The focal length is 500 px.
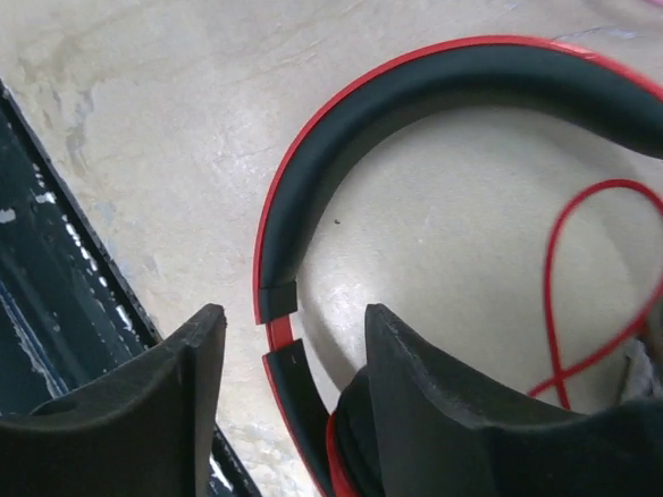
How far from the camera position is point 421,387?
0.085 metres

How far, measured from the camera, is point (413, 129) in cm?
21.0

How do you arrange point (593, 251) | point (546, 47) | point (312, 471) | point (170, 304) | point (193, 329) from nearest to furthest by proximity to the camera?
point (193, 329) → point (546, 47) → point (312, 471) → point (593, 251) → point (170, 304)

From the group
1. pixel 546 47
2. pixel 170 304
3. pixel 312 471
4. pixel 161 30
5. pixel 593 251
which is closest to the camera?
pixel 546 47

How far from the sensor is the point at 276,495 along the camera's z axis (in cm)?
25.6

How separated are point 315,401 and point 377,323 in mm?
87

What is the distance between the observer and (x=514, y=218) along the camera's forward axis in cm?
20.8

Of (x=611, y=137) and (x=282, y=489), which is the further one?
(x=282, y=489)

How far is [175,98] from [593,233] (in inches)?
7.51

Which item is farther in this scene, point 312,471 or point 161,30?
point 161,30

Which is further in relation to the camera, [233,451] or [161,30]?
[233,451]

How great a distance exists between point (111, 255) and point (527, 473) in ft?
0.795

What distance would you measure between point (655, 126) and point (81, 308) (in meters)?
0.262

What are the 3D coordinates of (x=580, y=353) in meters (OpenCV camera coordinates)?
(0.104, 0.044, 0.212)

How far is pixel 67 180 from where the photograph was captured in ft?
0.816

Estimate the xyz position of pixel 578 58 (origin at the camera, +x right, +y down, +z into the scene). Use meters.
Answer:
(0.075, -0.058, 0.156)

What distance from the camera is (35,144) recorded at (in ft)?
0.835

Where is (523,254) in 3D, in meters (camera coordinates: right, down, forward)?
(0.079, 0.003, 0.210)

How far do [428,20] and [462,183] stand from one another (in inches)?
2.61

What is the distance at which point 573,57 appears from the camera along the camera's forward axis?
0.512ft

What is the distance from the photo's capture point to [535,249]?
0.684ft

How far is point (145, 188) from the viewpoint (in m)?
0.240

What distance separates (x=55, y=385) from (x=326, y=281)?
168 mm
